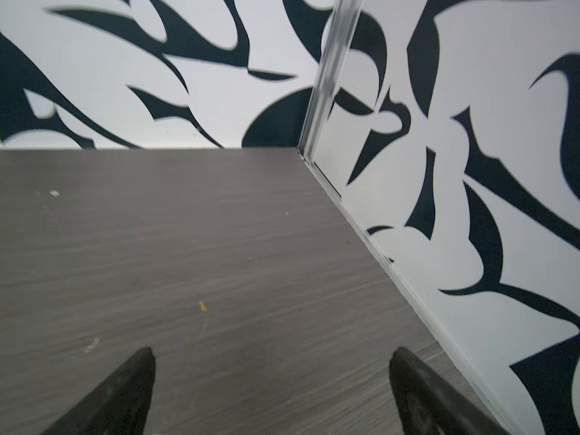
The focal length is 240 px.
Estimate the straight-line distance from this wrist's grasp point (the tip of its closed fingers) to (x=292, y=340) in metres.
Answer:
0.159

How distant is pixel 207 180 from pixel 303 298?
237 millimetres

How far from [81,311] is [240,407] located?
16.4 cm

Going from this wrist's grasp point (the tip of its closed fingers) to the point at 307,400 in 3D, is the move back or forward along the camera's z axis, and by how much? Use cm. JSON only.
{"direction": "forward", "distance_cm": 11.3}

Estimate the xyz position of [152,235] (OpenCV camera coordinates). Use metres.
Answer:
(-0.169, 0.021, 0.287)

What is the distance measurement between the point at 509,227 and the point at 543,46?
160mm

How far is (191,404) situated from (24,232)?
256 millimetres

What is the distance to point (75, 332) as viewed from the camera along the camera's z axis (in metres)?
0.196

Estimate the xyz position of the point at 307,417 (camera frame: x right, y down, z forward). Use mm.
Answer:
(14, 153, 198)

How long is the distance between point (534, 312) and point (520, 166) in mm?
139

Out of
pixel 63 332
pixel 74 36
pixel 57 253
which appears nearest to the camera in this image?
pixel 63 332

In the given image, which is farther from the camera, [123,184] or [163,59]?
[163,59]

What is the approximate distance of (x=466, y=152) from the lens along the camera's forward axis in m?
0.304

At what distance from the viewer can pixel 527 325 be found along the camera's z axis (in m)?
0.268

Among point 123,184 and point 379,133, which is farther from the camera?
point 379,133

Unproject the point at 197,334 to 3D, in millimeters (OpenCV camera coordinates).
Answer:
(-87, 102, 220)

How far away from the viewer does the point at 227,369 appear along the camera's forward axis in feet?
0.680

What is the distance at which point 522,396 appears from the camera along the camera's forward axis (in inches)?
10.93

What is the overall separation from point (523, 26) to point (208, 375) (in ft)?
1.378

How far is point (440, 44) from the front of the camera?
0.319m

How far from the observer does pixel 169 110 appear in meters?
0.424

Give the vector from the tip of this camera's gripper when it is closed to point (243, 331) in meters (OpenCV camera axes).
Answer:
(-0.038, 0.053, 0.140)

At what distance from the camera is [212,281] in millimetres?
264

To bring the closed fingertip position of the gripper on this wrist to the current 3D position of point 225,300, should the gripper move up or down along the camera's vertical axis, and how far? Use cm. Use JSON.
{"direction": "down", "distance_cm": 3.1}

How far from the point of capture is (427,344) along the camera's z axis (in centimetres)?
27.5

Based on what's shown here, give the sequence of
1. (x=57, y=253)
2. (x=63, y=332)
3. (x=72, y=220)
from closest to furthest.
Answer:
(x=63, y=332) < (x=57, y=253) < (x=72, y=220)

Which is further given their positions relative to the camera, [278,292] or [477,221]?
[477,221]
